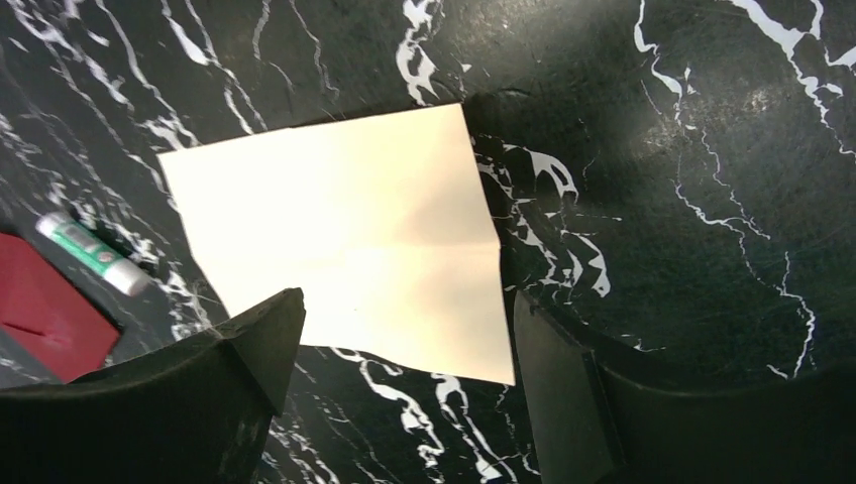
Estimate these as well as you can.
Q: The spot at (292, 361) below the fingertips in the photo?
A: yep
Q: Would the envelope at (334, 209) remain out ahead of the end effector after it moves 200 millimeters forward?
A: nope
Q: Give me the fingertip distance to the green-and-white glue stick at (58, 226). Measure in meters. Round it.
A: 0.31
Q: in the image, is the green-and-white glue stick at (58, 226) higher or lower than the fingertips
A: higher
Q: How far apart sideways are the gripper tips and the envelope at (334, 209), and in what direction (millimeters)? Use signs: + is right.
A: -42
